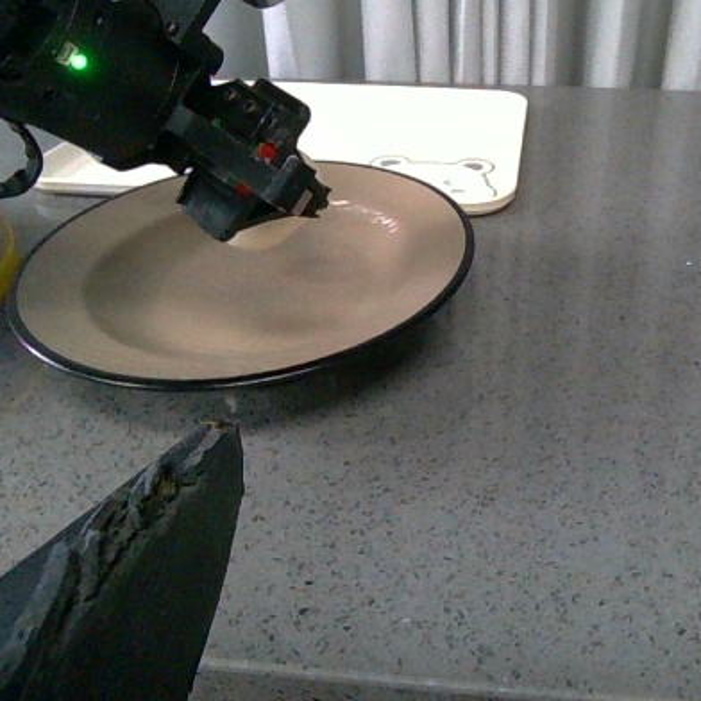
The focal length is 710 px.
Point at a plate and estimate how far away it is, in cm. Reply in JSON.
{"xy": [156, 308], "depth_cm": 36.1}
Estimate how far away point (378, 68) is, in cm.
80.9
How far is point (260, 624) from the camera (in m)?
0.234
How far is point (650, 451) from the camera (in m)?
0.304
